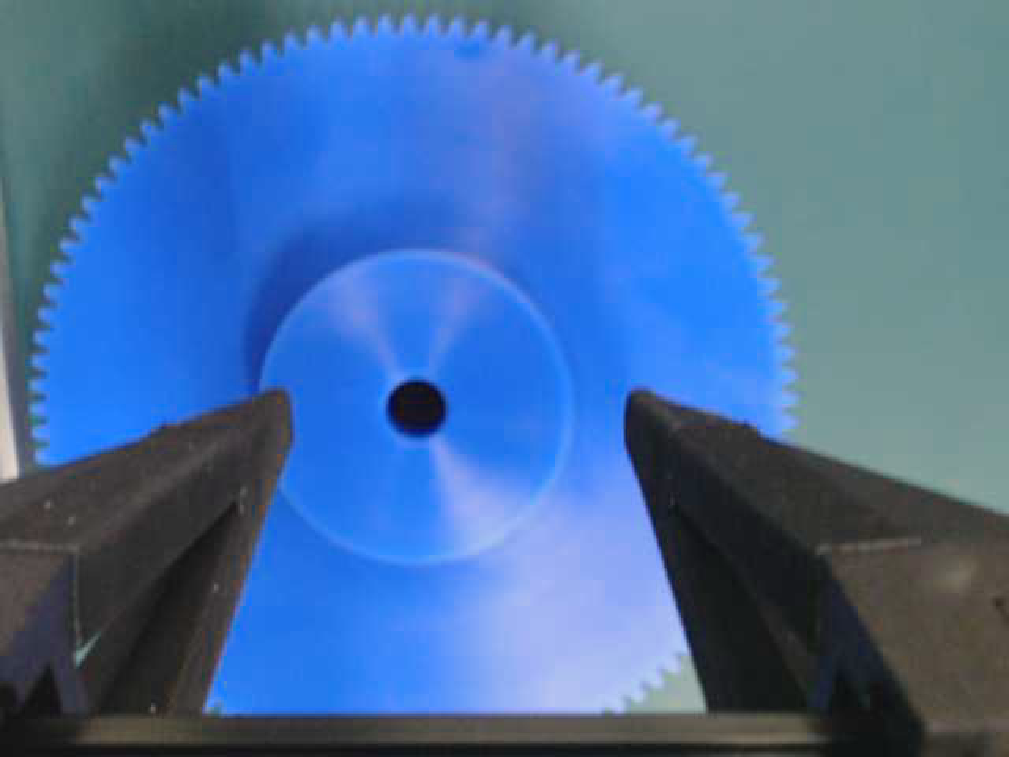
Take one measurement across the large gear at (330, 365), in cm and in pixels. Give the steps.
Physical size ≈ 13.9 cm
Endpoints: (35, 365), (784, 365)
Size in pixels = 784 − 35 = 749 px
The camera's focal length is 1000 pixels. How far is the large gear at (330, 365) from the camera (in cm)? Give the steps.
Depth = focal length × physical size ÷ size in pixels = 1000 × 13.9 ÷ 749 = 18.6 cm
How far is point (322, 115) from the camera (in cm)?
18.3
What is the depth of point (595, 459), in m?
0.186
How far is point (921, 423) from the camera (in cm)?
20.8
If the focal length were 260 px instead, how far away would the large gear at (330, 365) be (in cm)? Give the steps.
Depth = focal length × physical size ÷ size in pixels = 260 × 13.9 ÷ 749 = 4.8 cm
